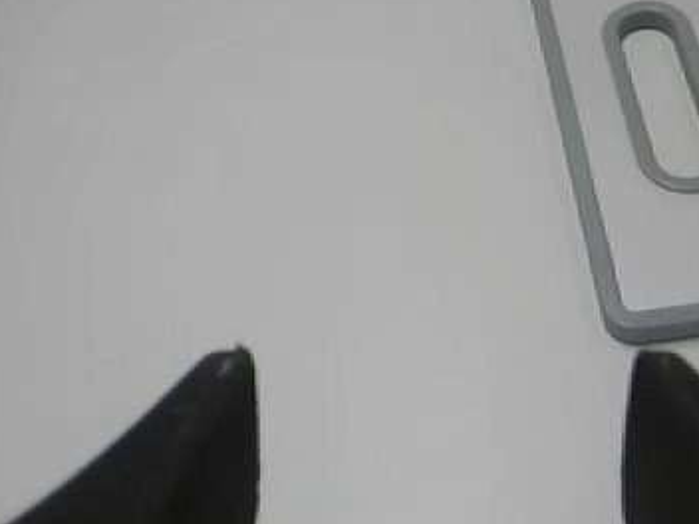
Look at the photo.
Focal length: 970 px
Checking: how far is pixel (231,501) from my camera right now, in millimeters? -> I'd say 111 millimeters.
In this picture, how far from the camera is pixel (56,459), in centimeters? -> It's about 37.9 centimeters away.
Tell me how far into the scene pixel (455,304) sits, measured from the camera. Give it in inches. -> Approximately 14.9 inches.
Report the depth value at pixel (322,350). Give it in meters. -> Roughly 0.380 meters.
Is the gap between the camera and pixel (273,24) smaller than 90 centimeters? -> yes
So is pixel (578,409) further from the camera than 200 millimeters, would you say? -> yes
